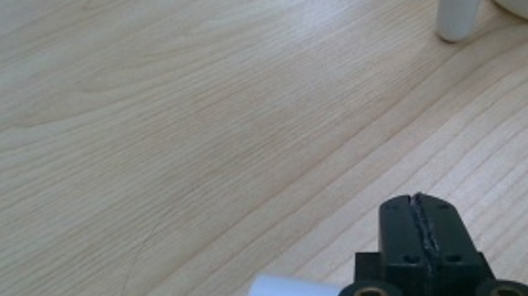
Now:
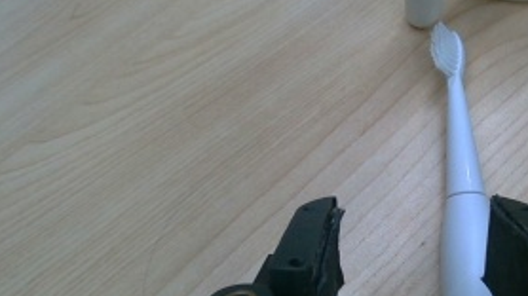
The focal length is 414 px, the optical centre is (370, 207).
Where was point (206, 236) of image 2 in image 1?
[204, 237]
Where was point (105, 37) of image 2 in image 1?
[116, 28]
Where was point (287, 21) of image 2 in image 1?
[312, 27]
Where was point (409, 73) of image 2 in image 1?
[438, 83]
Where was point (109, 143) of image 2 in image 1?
[105, 132]
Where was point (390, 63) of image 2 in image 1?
[418, 72]
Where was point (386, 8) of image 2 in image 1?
[415, 22]
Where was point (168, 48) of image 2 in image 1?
[182, 43]
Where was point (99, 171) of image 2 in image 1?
[89, 160]
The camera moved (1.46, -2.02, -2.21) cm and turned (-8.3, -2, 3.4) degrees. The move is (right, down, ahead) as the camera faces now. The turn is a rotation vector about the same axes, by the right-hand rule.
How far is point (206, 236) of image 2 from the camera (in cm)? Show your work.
Same point in image 1: (204, 237)
Lens distortion: small
Without the rotation = (204, 237) rotated by (8.3, 2, -3.4) degrees = (221, 186)
Parallax in y = 186 - 236 = -50 px
Pixels from centre = 186 - 207 = -21 px
Depth = (focal length * move down - pixels from centre * move ahead) / parallax = (414 * (-2.02) - (-21) * (-2.21)) / (-50) = (-836.28 - 46.41) / (-50) = -882.69 / (-50) = 17.7 cm
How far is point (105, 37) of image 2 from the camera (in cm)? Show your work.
Same point in image 1: (116, 28)
Lens distortion: small
Without the rotation = (116, 28) rotated by (8.3, 2, -3.4) degrees = (105, -27)
Parallax in y = -27 - 37 = -64 px
Pixels from centre = -27 - 207 = -234 px
Depth = (focal length * move down - pixels from centre * move ahead) / parallax = (414 * (-2.02) - (-234) * (-2.21)) / (-64) = (-836.28 - 517.14) / (-64) = -1353.42 / (-64) = 21.1 cm
